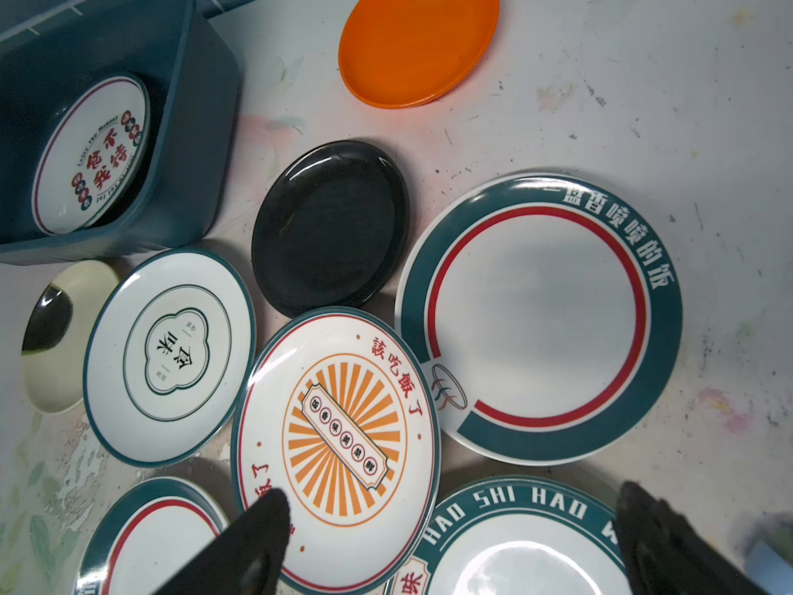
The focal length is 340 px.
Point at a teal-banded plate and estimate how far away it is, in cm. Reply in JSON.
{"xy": [539, 315], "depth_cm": 23.0}
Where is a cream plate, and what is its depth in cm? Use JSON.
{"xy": [335, 437], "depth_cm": 24.8}
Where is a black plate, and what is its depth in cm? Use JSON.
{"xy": [331, 226], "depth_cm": 29.3}
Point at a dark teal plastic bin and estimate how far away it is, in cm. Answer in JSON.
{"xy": [156, 40], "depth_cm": 37.9}
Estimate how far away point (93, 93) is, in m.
0.414
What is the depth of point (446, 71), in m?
0.294
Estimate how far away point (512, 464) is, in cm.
22.1
